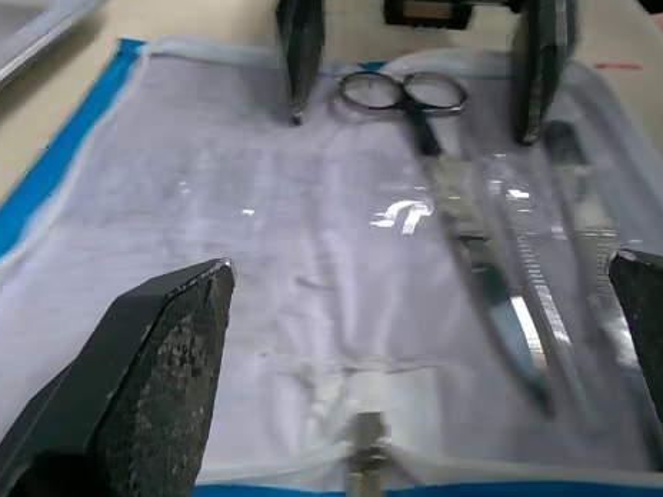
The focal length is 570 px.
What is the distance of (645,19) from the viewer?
0.253 m

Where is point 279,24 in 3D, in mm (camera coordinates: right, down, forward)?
(-17, -71, 177)

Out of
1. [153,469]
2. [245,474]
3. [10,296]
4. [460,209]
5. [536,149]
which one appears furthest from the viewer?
[536,149]

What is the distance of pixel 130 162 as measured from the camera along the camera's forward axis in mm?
156

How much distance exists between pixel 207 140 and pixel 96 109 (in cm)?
4.0

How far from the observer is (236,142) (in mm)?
164

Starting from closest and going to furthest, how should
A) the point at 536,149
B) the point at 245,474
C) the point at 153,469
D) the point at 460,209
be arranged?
the point at 153,469 < the point at 245,474 < the point at 460,209 < the point at 536,149

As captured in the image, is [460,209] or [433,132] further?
[433,132]

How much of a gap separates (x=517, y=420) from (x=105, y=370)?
0.073 meters

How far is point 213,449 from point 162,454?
3.2cm

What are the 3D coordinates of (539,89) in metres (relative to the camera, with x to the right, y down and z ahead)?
(0.064, -0.049, 0.166)

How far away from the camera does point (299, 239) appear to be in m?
0.136

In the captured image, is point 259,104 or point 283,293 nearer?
point 283,293

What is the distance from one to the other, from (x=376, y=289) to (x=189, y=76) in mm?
110

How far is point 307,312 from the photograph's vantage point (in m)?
0.121

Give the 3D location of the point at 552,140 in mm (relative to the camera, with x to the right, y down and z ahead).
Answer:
(68, -33, 168)

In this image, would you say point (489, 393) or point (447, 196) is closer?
point (489, 393)

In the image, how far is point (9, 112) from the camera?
0.180 meters

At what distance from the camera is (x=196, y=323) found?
0.084 m

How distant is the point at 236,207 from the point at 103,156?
0.143 feet

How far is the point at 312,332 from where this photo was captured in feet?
0.386

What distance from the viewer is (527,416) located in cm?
10.4

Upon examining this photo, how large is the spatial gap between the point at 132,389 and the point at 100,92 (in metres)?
0.147
